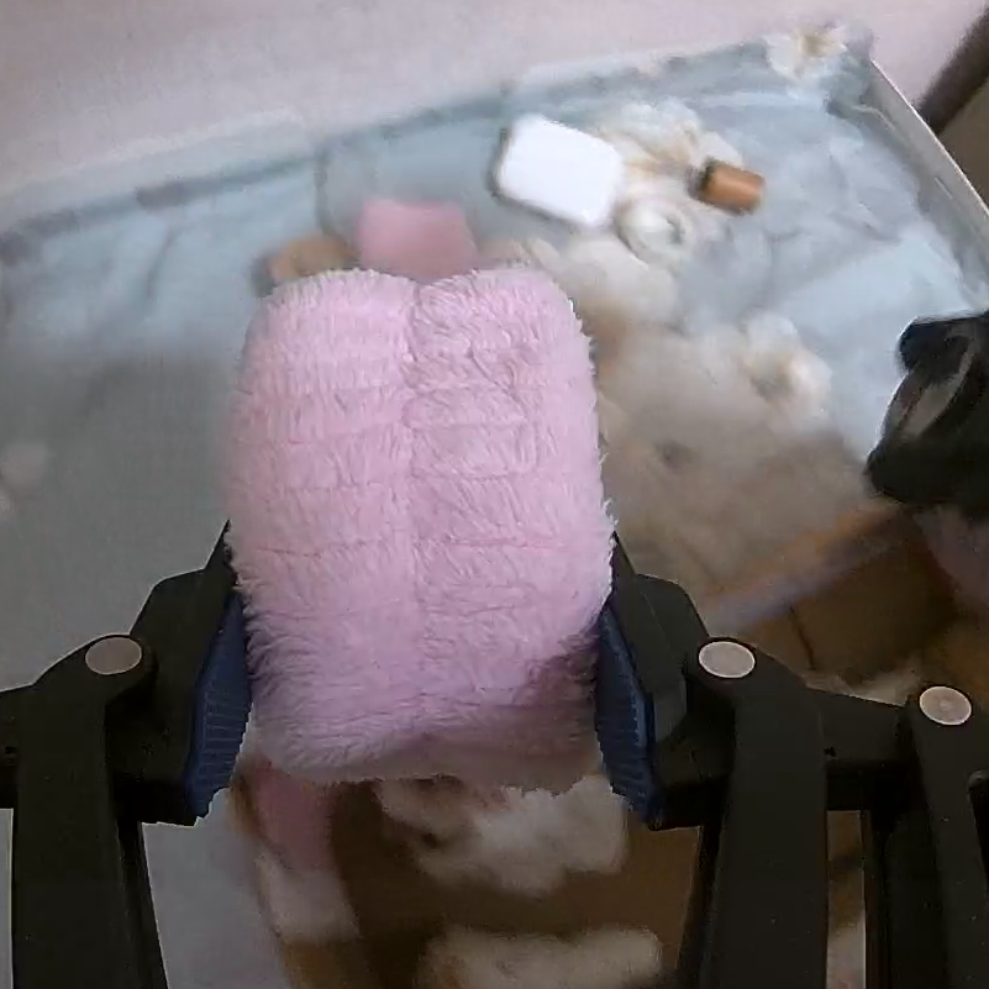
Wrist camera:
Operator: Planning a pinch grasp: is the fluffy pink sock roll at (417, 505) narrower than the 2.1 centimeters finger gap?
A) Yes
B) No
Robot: B) No
